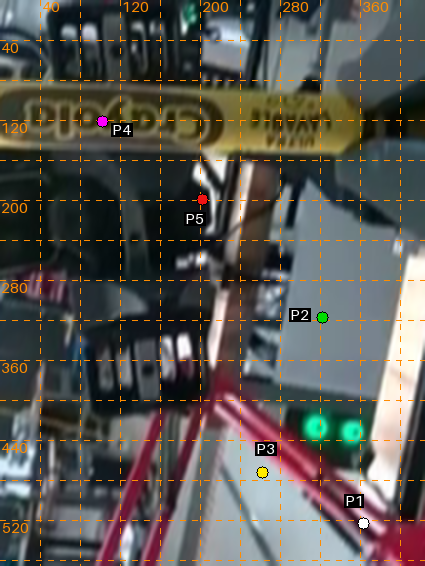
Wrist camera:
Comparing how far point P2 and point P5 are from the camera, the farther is point P2.
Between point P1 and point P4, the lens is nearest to point P4.
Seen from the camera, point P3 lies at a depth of 400 centimetres.
